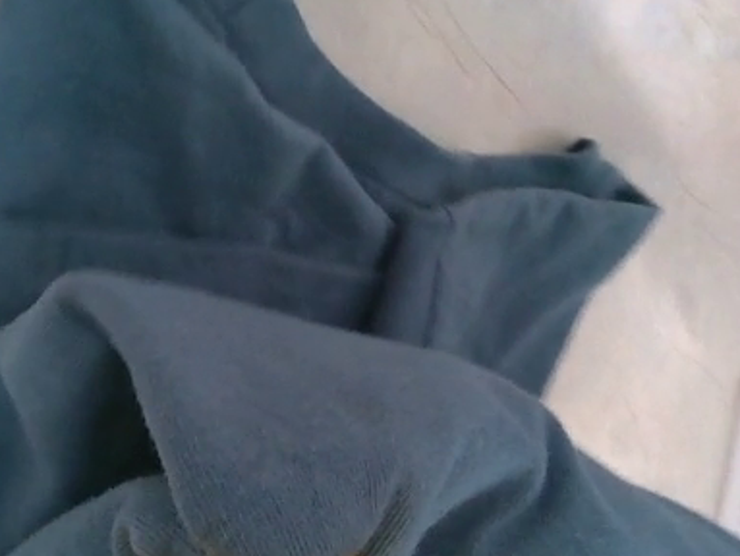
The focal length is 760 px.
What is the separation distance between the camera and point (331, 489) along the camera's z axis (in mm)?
82

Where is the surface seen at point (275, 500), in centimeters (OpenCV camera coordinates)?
(-1.0, 2.3, 7.8)

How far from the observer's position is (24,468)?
0.14 metres

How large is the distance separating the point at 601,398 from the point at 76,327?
0.882 ft

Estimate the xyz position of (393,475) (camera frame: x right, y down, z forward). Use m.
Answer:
(0.003, 0.023, 0.088)

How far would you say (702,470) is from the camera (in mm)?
443

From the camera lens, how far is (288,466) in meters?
0.08

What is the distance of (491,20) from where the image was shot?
0.23 metres

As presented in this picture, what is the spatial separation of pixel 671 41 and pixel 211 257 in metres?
0.19

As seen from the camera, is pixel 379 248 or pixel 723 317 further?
pixel 723 317

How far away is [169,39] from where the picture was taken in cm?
15.8

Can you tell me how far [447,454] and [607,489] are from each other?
0.05 m

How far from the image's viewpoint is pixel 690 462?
1.413 feet

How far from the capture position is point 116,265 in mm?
163

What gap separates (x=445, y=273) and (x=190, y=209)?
8.4 cm

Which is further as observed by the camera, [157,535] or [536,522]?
[536,522]

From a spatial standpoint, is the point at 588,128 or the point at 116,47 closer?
the point at 116,47
